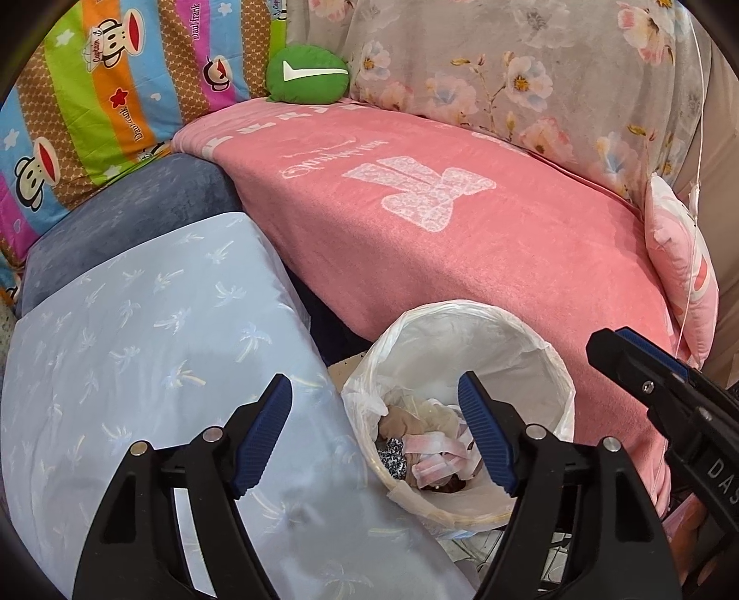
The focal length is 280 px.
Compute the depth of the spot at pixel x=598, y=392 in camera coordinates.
269 millimetres
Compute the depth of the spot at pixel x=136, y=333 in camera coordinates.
269 millimetres
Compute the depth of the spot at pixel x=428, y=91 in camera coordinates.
778 millimetres
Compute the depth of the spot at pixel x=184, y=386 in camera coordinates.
241 millimetres
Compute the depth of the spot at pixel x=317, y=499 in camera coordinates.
193 millimetres
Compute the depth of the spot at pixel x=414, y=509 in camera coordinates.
182 millimetres
